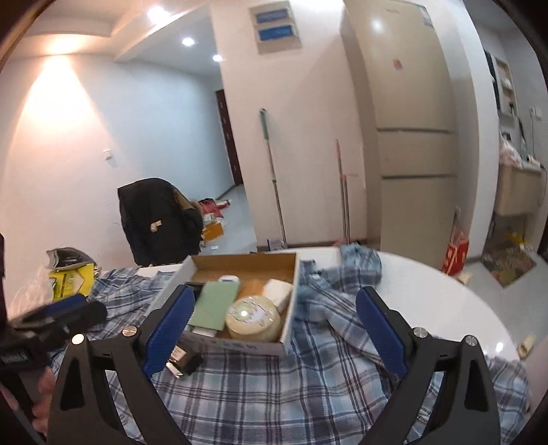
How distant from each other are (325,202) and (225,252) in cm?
108.6

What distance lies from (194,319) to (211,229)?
2079mm

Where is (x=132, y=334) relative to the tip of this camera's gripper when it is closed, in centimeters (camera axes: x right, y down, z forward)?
(-5.8, 0.6, -6.6)

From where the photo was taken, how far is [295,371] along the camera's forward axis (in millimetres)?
212

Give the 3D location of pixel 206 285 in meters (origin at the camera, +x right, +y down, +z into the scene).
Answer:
(-0.119, 0.101, 0.354)

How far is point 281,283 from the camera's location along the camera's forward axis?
0.335 metres

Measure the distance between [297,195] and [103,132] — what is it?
1994 millimetres

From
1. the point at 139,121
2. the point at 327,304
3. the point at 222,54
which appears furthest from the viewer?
the point at 139,121

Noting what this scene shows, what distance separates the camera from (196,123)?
10.176 feet

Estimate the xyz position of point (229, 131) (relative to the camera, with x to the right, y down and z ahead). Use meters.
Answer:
(-0.921, -2.059, 4.050)

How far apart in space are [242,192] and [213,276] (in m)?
3.654

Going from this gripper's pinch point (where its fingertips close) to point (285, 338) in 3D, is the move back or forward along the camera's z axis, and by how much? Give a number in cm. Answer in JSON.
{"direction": "forward", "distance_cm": 10.3}

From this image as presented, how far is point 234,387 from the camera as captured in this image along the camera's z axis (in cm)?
20.6

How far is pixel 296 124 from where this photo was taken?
138.4 centimetres

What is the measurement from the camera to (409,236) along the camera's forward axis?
1076mm

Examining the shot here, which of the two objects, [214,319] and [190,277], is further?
[190,277]

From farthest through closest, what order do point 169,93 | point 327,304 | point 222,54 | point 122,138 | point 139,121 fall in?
point 169,93 → point 139,121 → point 122,138 → point 222,54 → point 327,304

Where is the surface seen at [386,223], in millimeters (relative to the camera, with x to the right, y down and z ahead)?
(645, -31, 1082)

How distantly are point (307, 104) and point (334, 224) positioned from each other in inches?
37.32

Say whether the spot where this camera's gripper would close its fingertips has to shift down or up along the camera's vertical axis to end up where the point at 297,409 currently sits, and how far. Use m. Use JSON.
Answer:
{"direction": "down", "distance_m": 0.162}

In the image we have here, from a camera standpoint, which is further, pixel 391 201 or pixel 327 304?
pixel 391 201

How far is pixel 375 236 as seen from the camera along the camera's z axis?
4.167ft

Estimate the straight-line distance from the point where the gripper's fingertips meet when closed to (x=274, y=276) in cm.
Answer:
26.0

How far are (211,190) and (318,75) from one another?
2788mm

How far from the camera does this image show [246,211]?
9.923 feet

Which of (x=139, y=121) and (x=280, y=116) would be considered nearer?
(x=280, y=116)

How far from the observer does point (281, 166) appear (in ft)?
5.052
